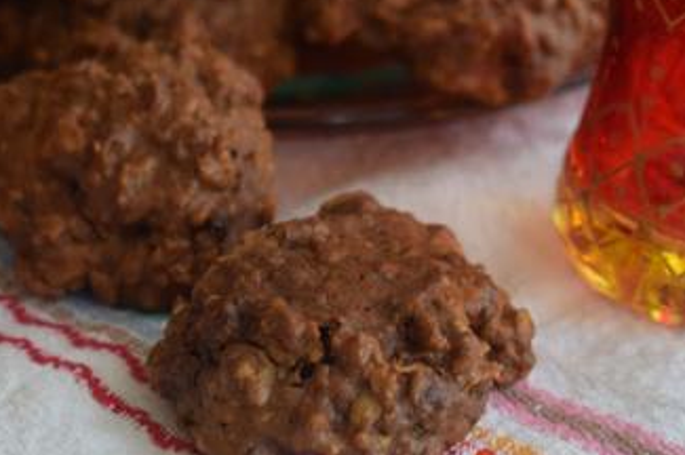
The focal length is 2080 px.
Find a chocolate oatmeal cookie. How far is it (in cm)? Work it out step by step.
Position in the image: (340, 346)
Endpoints: (154, 380), (525, 312)
Span in the image = √((525 − 154)² + (380 − 312)²) = 377 px
True span ≈ 6.0 cm
Depth = focal length × true span ÷ span in the image = 2080 × 6.0 ÷ 377 = 33.1 cm
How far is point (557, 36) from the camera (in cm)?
42.3
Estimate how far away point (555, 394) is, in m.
0.360
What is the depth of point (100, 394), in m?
0.347
